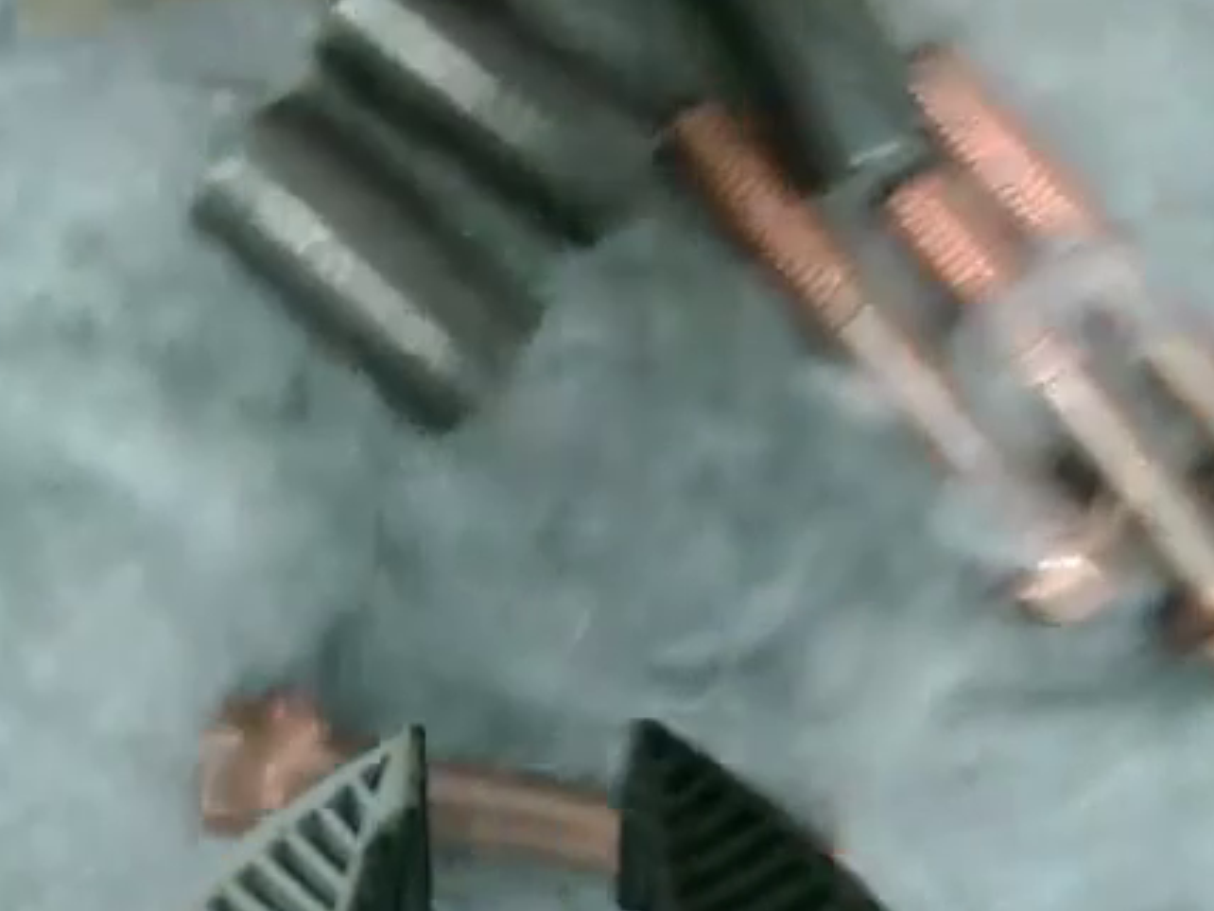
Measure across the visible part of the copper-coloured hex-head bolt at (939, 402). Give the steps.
True span ≈ 7.0 cm
Endpoints: (709, 104), (1099, 610)
Span in pixels = √((1099 − 709)² + (610 − 104)²) = 639 px
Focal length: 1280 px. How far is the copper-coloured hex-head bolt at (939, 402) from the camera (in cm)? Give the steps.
Depth = focal length × true span / span in pixels = 1280 × 7.0 / 639 = 14.0 cm
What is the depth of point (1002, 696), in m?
0.149
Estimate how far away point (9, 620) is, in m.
0.130
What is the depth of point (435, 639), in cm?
13.9
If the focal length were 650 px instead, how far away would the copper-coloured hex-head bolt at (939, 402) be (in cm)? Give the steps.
Depth = focal length × true span / span in pixels = 650 × 7.0 / 639 = 7.1 cm
